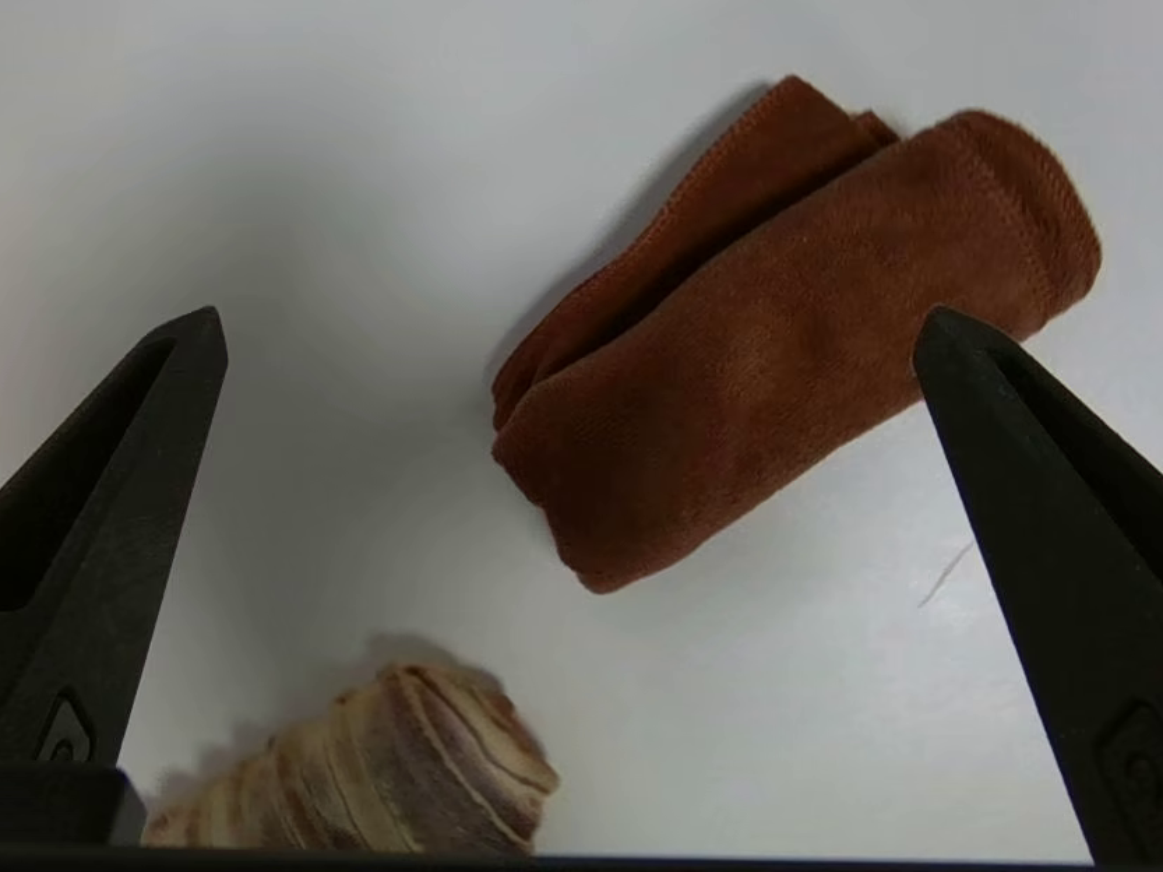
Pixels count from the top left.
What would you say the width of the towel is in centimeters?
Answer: 8.4
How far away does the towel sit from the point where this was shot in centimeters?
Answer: 22.4
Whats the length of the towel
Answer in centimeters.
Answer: 15.2
